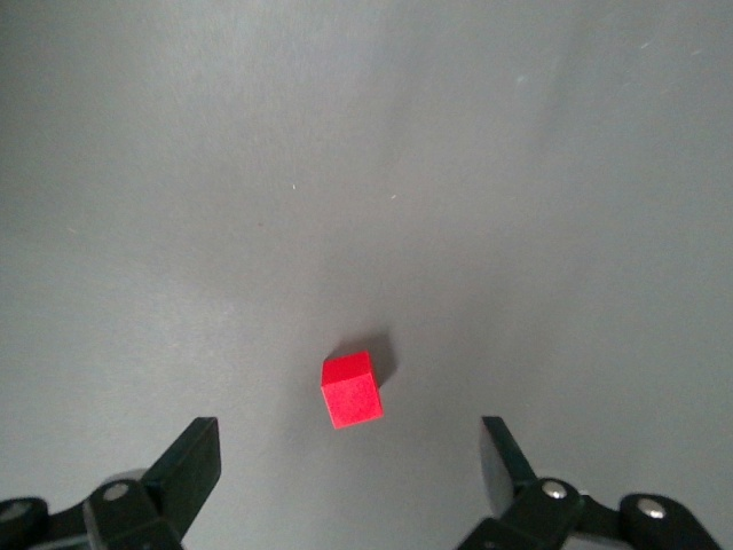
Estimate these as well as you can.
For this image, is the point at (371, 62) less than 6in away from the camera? no
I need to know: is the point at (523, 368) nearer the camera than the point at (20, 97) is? no
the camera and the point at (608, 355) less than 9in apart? no
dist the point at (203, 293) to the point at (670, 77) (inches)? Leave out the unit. 13.9
